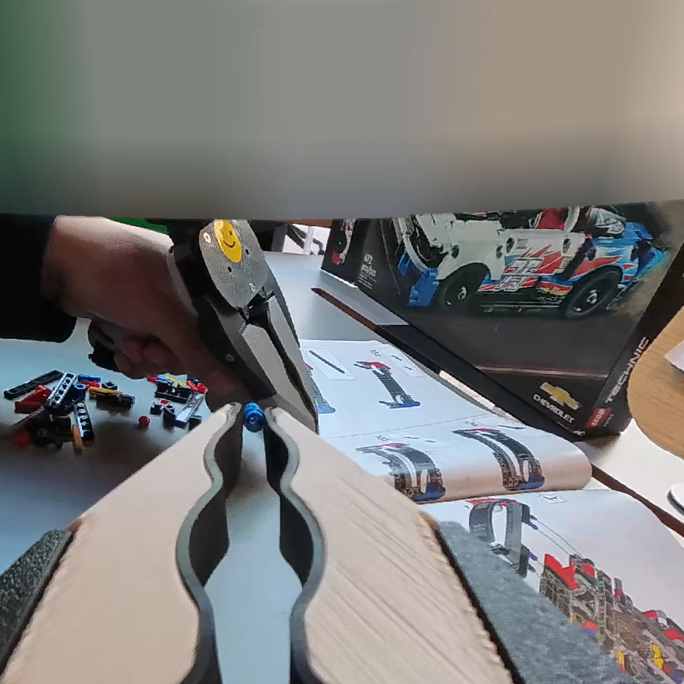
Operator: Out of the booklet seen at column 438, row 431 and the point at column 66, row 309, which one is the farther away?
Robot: The booklet seen at column 438, row 431
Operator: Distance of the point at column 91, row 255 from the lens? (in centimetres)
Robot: 34.1 cm
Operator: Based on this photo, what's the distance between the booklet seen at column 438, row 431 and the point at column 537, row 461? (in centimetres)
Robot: 7.6 cm
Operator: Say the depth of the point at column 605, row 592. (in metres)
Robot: 0.308 m
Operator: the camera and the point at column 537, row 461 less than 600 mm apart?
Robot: Yep
